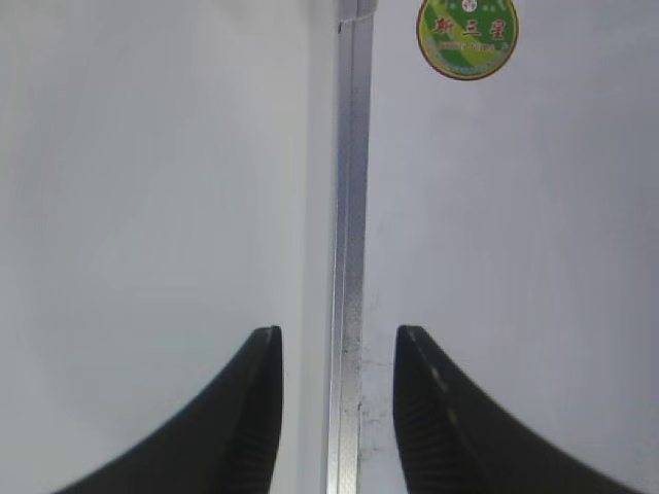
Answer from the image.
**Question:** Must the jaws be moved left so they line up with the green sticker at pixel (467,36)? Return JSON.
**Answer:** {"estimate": false}

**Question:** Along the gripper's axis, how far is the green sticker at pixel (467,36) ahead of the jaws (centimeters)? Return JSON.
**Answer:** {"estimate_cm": 20}

